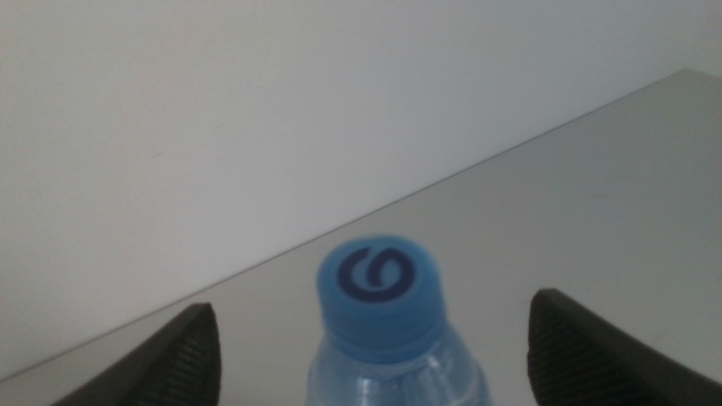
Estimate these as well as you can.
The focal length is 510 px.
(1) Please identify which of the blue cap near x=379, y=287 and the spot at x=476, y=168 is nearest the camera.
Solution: blue cap near x=379, y=287
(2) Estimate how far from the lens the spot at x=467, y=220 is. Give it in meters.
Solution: 0.409
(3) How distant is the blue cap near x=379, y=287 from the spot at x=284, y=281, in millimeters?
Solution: 70
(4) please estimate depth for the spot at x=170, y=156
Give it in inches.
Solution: 12.3
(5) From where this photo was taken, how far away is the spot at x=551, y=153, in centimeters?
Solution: 47.4
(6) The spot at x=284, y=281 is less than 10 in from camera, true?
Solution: Nope
